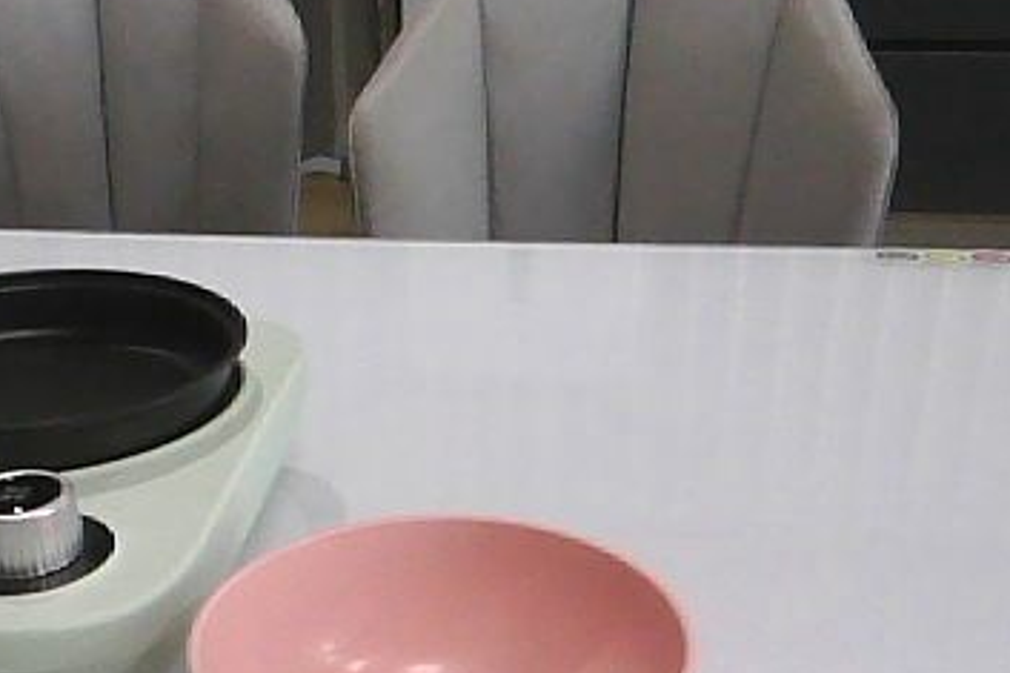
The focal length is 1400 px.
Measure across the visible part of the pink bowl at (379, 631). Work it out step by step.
Real size ≈ 13.1 cm
Opposite edges: (189, 661), (683, 633)
Apparent size = √((683 - 189)² + (661 - 633)²) = 495 px
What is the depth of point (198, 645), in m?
0.360
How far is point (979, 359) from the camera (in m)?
0.708
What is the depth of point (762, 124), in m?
1.255
